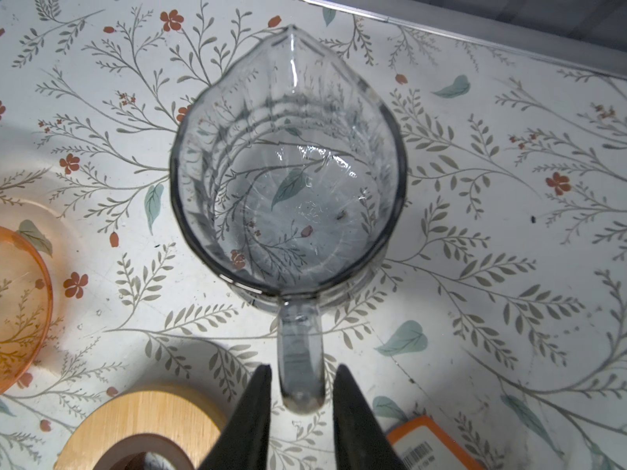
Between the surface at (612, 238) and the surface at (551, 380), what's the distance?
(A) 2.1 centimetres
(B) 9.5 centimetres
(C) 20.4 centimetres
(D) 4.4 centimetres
B
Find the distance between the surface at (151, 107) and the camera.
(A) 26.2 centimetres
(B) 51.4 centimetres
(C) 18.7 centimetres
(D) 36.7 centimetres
C
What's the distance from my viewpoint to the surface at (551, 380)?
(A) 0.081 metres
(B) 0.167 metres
B
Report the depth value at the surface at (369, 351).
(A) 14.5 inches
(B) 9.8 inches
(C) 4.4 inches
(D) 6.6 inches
D
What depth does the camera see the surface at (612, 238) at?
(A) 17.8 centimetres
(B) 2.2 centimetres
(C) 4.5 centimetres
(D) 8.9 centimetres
A
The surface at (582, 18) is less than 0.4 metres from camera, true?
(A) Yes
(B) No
A
